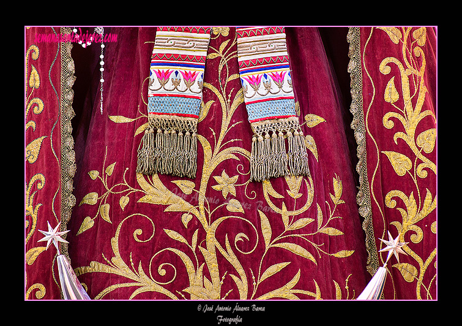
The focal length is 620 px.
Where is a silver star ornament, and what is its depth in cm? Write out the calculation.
Location: (393, 247)
Edges: (388, 231), (398, 262)
Size in the image = √((398 - 388)² + (262 - 231)²) = 33 px
True size ≈ 6.7 cm
Distance from the camera = focal length · true size / size in the image = 620 · 6.7 / 33 = 125.9 cm
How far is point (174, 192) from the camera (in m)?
1.327
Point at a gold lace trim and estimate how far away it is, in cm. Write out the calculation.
Location: (361, 144)
Edges: (350, 27), (371, 273)
Size in the image = √((371 - 350)² + (273 - 27)²) = 247 px
True size ≈ 53.2 cm
Distance from the camera = focal length · true size / size in the image = 620 · 53.2 / 247 = 133.5 cm
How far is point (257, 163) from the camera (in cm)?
131.1
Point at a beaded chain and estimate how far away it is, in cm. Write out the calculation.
Location: (101, 57)
Edges: (95, 27), (102, 113)
Size in the image = √((102 - 95)² + (113 - 27)²) = 86 px
True size ≈ 18.8 cm
Distance from the camera = focal length · true size / size in the image = 620 · 18.8 / 86 = 135.5 cm
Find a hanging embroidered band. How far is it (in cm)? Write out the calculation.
Location: (270, 104)
Edges: (258, 28), (281, 175)
Size in the image = √((281 - 258)² + (175 - 28)²) = 149 px
True size ≈ 31.7 cm
Distance from the camera = focal length · true size / size in the image = 620 · 31.7 / 149 = 131.9 cm
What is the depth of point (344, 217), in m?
1.326
